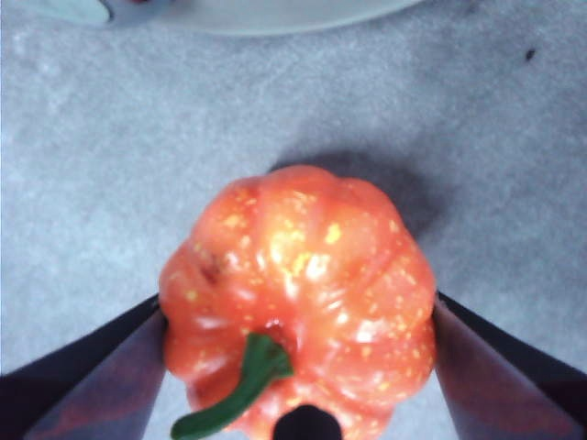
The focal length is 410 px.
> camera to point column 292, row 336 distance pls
Estimated at 93 millimeters.
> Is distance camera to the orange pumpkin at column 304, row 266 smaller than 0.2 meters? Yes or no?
yes
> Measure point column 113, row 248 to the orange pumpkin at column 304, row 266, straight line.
approx 100 millimeters
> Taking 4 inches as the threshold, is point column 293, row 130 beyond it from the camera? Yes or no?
yes
